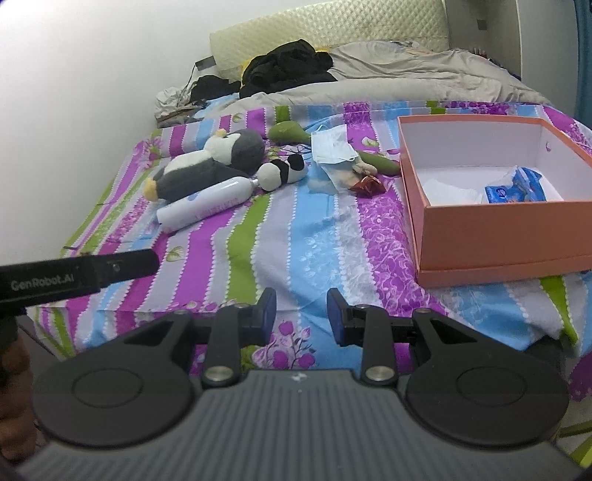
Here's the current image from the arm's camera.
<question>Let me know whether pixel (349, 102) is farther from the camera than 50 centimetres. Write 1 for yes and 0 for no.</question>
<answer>1</answer>
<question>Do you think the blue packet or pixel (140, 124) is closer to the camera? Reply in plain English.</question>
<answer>Pretty sure it's the blue packet.</answer>
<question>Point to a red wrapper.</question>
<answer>(366, 184)</answer>
